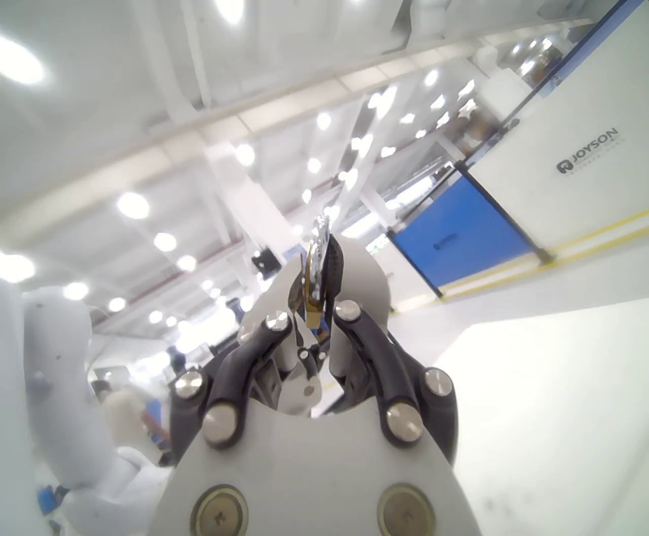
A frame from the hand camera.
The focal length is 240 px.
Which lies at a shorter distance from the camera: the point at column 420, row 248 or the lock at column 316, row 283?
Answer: the lock at column 316, row 283
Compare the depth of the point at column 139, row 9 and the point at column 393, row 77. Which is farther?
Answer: The point at column 393, row 77 sits farther back.
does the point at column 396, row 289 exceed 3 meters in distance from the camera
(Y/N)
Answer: Y
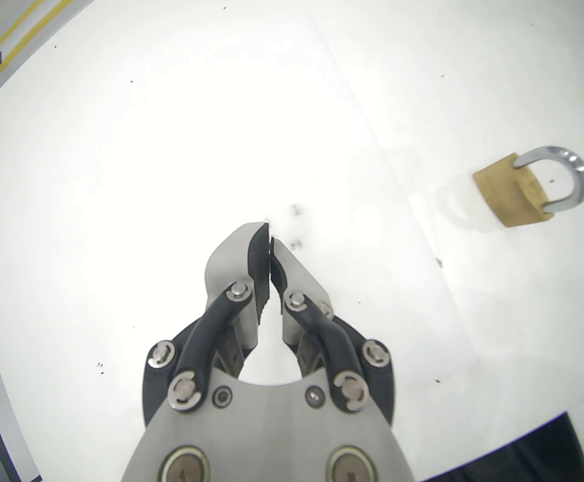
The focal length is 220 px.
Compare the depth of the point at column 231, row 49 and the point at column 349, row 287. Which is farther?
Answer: The point at column 231, row 49 sits farther back.
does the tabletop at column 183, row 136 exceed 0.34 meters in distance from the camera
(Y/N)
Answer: N
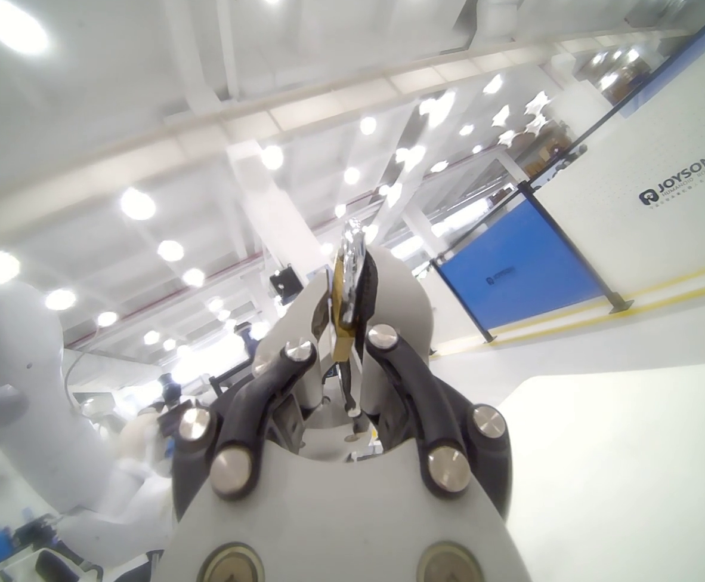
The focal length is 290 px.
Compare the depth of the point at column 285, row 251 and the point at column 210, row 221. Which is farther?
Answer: The point at column 210, row 221 sits farther back.
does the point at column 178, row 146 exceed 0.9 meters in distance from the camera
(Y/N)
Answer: Y
